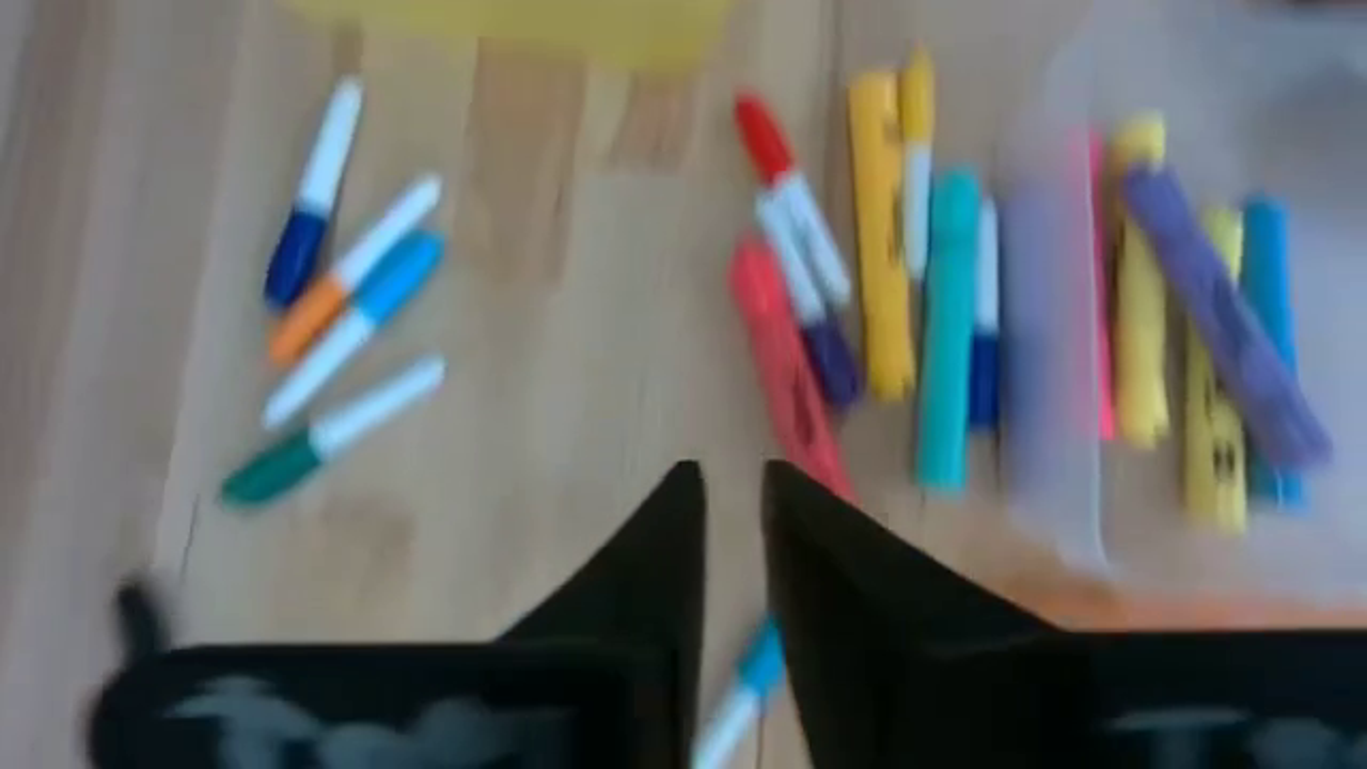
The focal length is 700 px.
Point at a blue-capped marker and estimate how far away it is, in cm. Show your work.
Location: (306, 225)
Edge pixels: (278, 309), (354, 80)
Size in the image = √((354 − 278)² + (309 − 80)²) = 241 px
Physical size ≈ 9.2 cm
Distance = focal length × physical size / size in the image = 700 × 9.2 / 241 = 26.7 cm
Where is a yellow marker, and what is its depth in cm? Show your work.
Location: (876, 139)
Edge pixels: (871, 73), (892, 399)
Size in the image = √((892 − 871)² + (399 − 73)²) = 327 px
Physical size ≈ 12.7 cm
Distance = focal length × physical size / size in the image = 700 × 12.7 / 327 = 27.2 cm
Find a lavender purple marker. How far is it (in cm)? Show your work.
Location: (1284, 426)
Edge pixels: (1135, 169), (1306, 465)
Size in the image = √((1306 − 1135)² + (465 − 169)²) = 342 px
Physical size ≈ 12.2 cm
Distance = focal length × physical size / size in the image = 700 × 12.2 / 342 = 25.0 cm
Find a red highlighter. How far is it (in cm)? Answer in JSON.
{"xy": [804, 434], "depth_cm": 25.4}
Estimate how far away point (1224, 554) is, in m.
0.266
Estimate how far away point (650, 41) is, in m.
0.275
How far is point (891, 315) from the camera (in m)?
0.256
